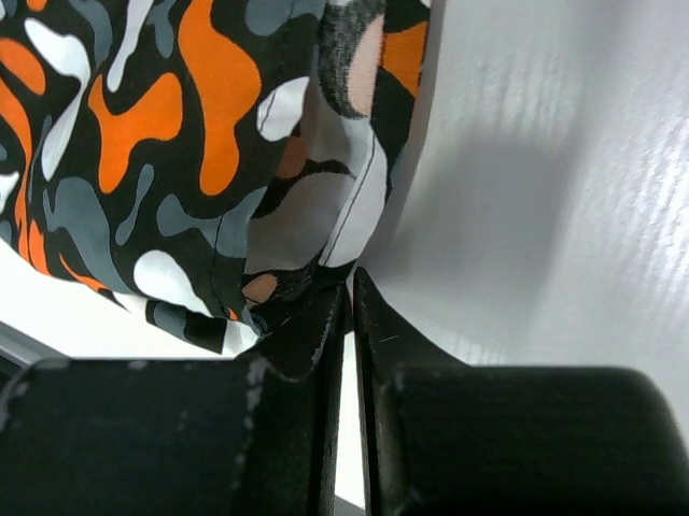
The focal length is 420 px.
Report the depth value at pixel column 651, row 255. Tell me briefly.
The range from the camera to pixel column 651, row 255 is 11.3 cm.
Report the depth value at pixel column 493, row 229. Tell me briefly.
The range from the camera to pixel column 493, row 229 is 12.9 cm.
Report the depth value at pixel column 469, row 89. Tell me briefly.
The range from the camera to pixel column 469, row 89 is 12.1 cm.
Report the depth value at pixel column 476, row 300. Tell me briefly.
The range from the camera to pixel column 476, row 300 is 13.9 cm.
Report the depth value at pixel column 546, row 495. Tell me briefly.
The range from the camera to pixel column 546, row 495 is 3.0 cm.
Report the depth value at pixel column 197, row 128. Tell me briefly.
The range from the camera to pixel column 197, row 128 is 13.7 cm.
